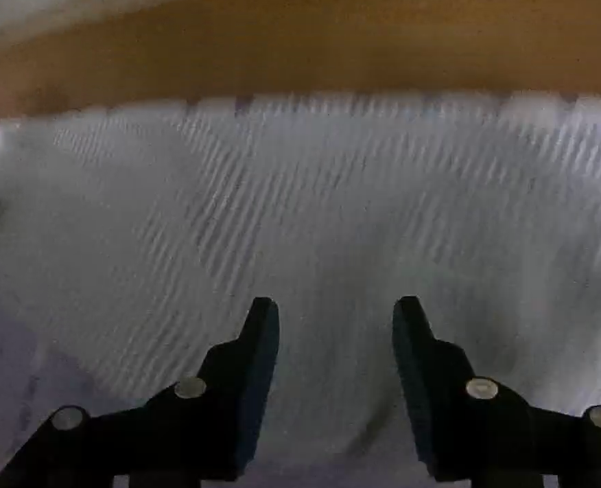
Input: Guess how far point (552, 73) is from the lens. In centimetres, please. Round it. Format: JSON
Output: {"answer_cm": 21}
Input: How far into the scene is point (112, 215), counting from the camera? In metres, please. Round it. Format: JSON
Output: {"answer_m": 0.26}
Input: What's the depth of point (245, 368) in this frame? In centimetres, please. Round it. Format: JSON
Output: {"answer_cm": 9}
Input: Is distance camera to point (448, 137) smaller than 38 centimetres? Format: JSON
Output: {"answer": true}
